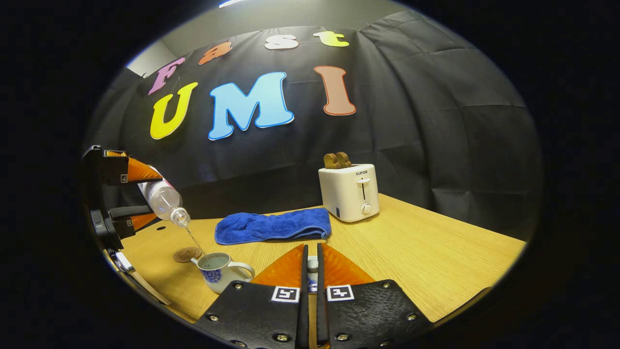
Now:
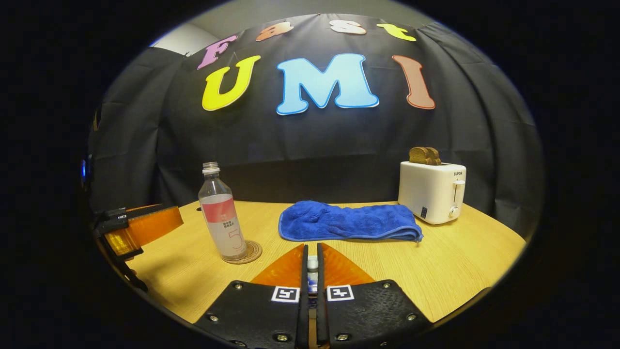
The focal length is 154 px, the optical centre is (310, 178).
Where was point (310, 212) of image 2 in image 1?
[238, 221]
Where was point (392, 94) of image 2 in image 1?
[310, 106]
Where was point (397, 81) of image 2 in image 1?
[316, 93]
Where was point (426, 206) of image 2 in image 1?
[338, 206]
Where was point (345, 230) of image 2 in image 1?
[264, 234]
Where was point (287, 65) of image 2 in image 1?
[218, 91]
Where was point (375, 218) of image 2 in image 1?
[290, 222]
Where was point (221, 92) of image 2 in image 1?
[164, 121]
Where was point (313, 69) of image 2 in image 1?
[238, 93]
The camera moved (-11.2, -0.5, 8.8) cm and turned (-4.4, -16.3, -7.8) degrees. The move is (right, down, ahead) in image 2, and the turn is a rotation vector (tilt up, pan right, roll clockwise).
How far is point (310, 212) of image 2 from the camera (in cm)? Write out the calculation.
In image 1: (238, 221)
Lens distortion: too large to triangulate
Estimated depth: about 41.7 cm
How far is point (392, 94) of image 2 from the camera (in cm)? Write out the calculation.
In image 1: (310, 106)
Lens distortion: too large to triangulate
Estimated depth: about 45.6 cm
